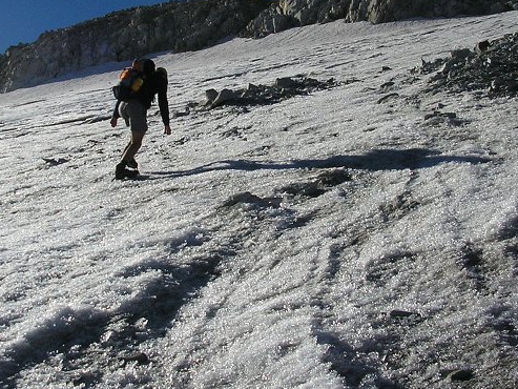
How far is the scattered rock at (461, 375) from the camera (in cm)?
252.9
